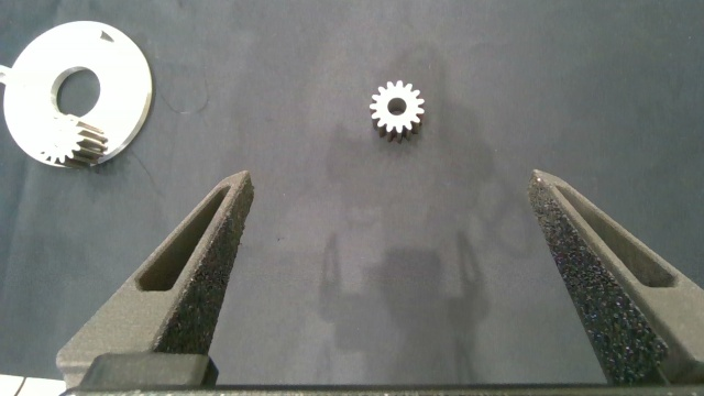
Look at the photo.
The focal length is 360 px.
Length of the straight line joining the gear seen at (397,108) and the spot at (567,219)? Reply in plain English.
The vector from the gear seen at (397,108) to the spot at (567,219) has a length of 0.206 metres.
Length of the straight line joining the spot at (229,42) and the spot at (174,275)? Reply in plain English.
The vector from the spot at (229,42) to the spot at (174,275) has a length of 0.293 metres.
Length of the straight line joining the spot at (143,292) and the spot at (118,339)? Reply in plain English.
The vector from the spot at (143,292) to the spot at (118,339) has a length of 0.012 metres.
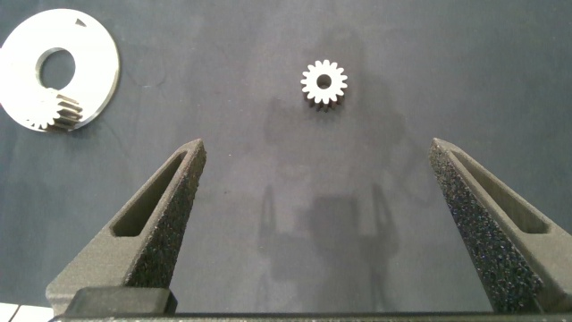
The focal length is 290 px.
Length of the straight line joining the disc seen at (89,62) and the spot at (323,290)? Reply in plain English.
The vector from the disc seen at (89,62) to the spot at (323,290) has a length of 0.336 metres.
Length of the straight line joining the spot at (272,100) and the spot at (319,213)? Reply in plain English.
The vector from the spot at (272,100) to the spot at (319,213) has a length of 0.122 metres.
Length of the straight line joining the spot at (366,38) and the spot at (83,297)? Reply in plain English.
The vector from the spot at (366,38) to the spot at (83,297) has a length of 0.302 metres.
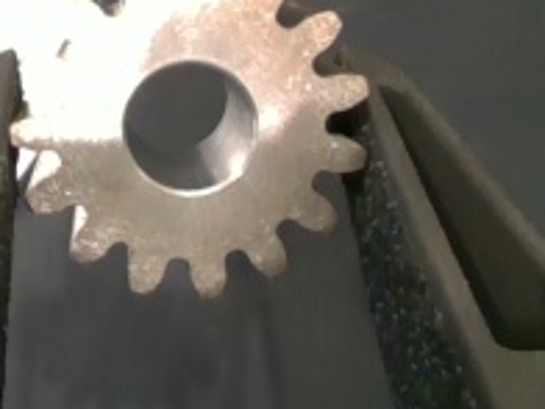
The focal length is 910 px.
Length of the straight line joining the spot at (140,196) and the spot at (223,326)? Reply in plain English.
The vector from the spot at (140,196) to the spot at (223,326) has a length of 0.101 metres.
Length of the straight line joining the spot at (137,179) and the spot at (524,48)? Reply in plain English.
The vector from the spot at (137,179) to the spot at (524,48) has a length of 0.118 metres.
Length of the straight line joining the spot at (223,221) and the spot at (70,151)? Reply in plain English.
The vector from the spot at (223,221) to the spot at (70,151) has a length of 0.019 metres.
